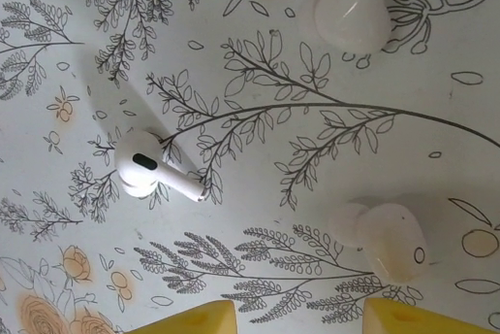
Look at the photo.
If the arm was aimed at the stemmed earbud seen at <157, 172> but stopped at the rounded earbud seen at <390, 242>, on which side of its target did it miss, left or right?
Right.
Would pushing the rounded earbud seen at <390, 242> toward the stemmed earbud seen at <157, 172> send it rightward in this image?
No.
